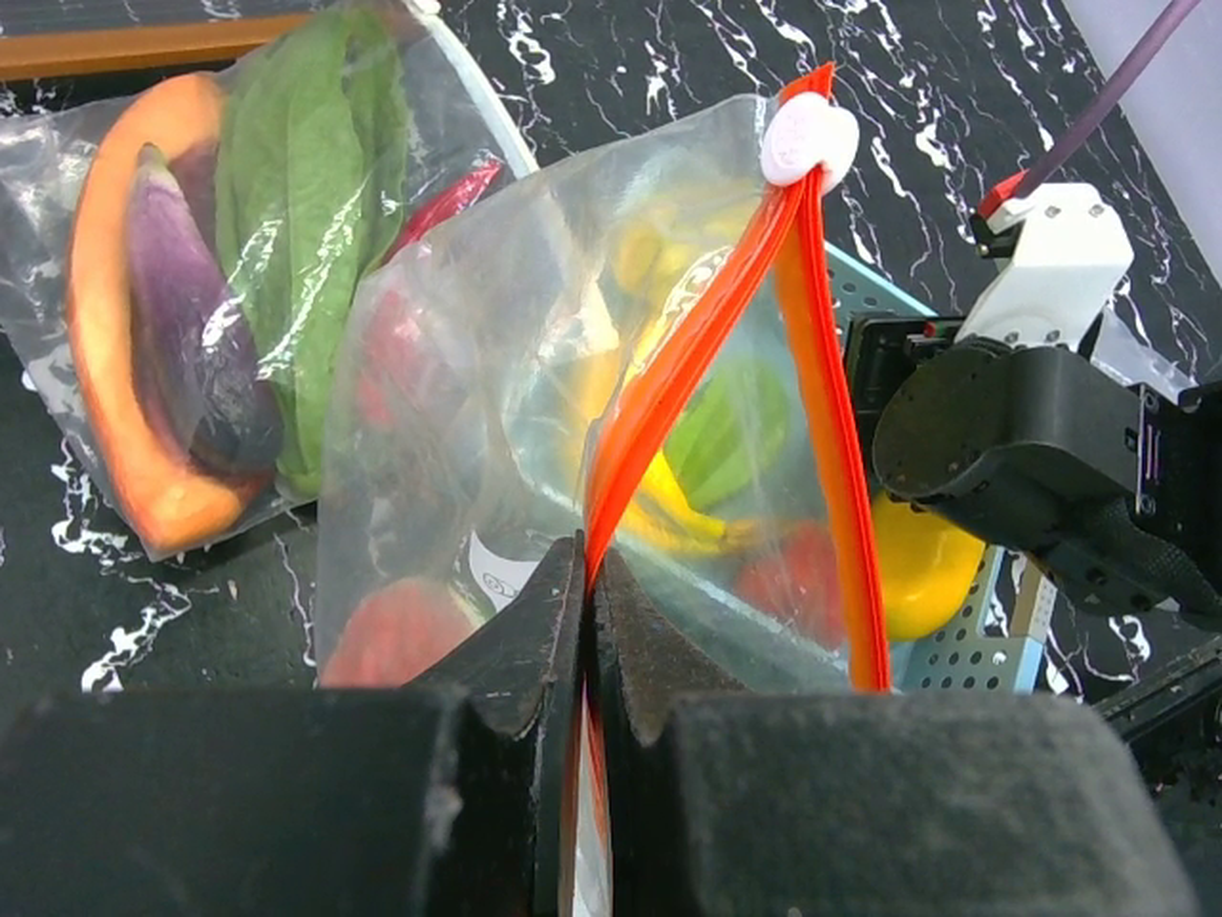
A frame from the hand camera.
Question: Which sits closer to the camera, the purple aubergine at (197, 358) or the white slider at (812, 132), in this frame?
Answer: The white slider

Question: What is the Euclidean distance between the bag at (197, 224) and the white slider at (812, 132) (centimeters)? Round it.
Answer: 32 centimeters

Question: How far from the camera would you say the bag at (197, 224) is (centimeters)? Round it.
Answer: 35 centimeters

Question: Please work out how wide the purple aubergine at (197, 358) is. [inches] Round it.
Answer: 2 inches

